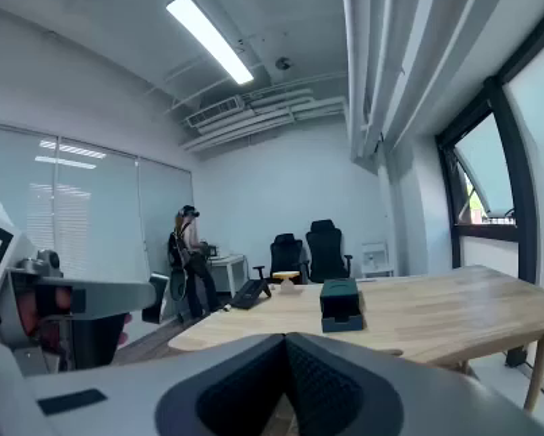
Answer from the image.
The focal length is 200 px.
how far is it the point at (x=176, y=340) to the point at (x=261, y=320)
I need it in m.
That's roughly 0.34 m.
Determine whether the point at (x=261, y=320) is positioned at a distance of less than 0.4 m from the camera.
No.
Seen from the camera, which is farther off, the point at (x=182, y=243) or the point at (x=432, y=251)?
The point at (x=182, y=243) is more distant.
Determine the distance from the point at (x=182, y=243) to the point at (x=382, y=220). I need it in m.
Estimated: 2.82 m.
